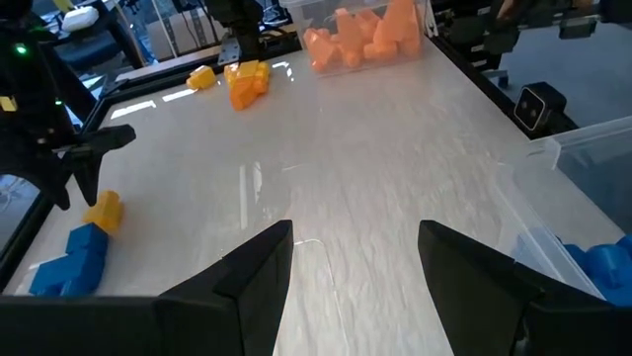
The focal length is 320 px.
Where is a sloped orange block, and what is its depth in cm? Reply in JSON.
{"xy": [104, 214], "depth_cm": 43.9}
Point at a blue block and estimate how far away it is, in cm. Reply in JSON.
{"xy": [89, 237], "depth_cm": 40.7}
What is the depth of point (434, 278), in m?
0.09
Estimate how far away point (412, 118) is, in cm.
47.7
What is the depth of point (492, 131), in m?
0.42
